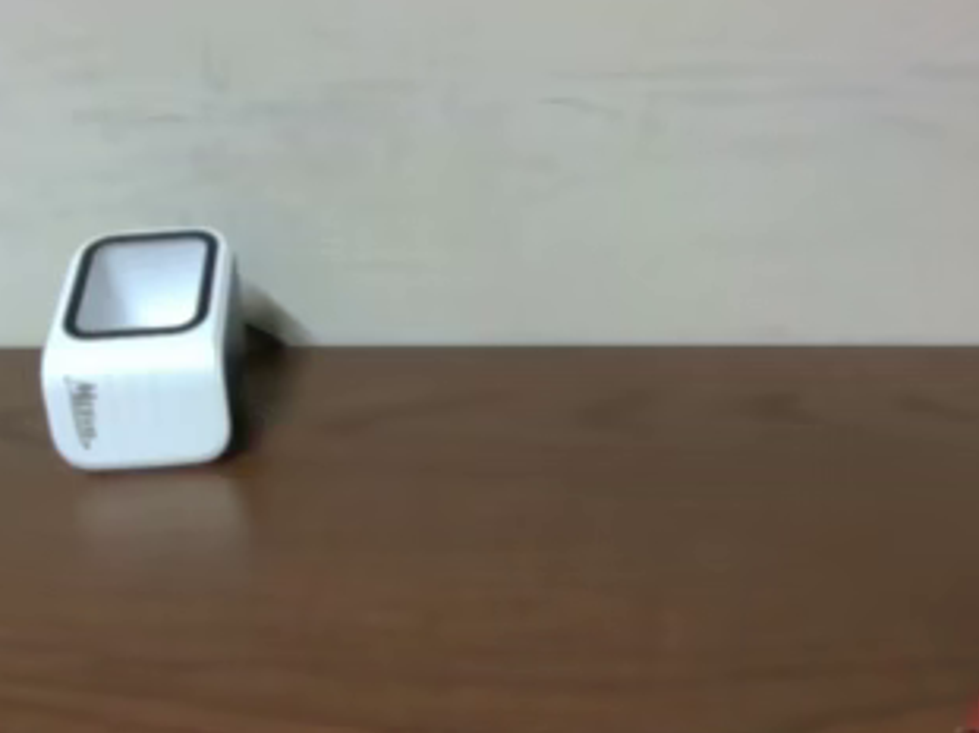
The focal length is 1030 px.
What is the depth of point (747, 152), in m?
0.549
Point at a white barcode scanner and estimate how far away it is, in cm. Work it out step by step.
Location: (143, 350)
Edge pixels: (45, 350), (240, 350)
Size in the image = 240 - 45 = 195 px
Actual size ≈ 9.2 cm
Distance from the camera = focal length · actual size / size in the image = 1030 · 9.2 / 195 = 48.6 cm
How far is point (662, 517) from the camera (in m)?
0.456
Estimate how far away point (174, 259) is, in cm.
53.3
